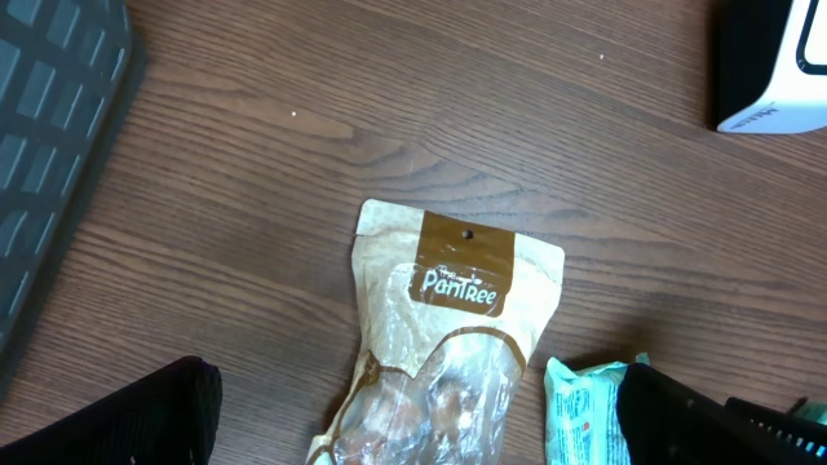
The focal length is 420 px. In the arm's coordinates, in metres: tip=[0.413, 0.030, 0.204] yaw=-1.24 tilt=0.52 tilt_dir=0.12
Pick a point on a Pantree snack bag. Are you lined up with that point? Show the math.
Pantree snack bag: at (458, 278)
Going straight down, the gripper lands at: (381, 298)
Gap right in the picture ≈ 0.052 m
Gap up in the picture ≈ 0.013 m
Picture right, in the arm's axes = (cos(yaw), sin(yaw)) = (cos(-1.24), sin(-1.24)) = (0.325, -0.946)
Picture up, in the arm's axes = (-sin(yaw), cos(yaw)) = (0.946, 0.325)
Move = gap right · picture right + gap up · picture up = 0.052 · (0.325, -0.946) + 0.013 · (0.946, 0.325) = (0.029, -0.045) m
Goal = tip + move = (0.413, 0.030) + (0.029, -0.045) = (0.442, -0.015) m
Distance to move = √(0.029² + (-0.045)²) = 0.054 m
Lined up (within 0.02 m)? 0.054 ≥ 0.02, so no
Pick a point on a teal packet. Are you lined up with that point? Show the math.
Teal packet: at (584, 437)
Going straight down, the gripper lands at: (381, 298)
Gap right in the picture ≈ 0.141 m
Gap up in the picture ≈ -0.096 m
Picture right, in the arm's axes = (cos(yaw), sin(yaw)) = (cos(-1.24), sin(-1.24)) = (0.325, -0.946)
Picture up, in the arm's axes = (-sin(yaw), cos(yaw)) = (0.946, 0.325)
Move = gap right · picture right + gap up · picture up = 0.141 · (0.325, -0.946) + (-0.096) · (0.946, 0.325) = (-0.045, -0.165) m
Goal = tip + move = (0.413, 0.030) + (-0.045, -0.165) = (0.368, -0.135) m
Distance to move = √((-0.045)² + (-0.165)²) = 0.171 m
Lined up (within 0.02 m)? 0.171 ≥ 0.02, so no
